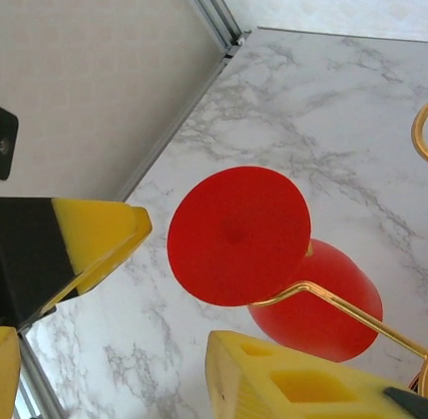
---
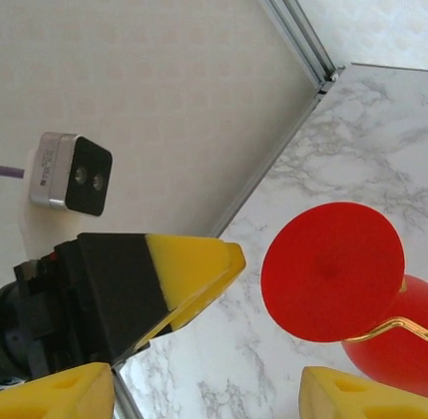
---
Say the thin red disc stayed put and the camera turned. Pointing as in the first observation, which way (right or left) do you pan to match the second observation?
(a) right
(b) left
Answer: (b)
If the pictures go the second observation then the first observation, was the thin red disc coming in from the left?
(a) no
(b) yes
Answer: (a)
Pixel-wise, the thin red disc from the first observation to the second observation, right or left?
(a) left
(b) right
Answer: (b)
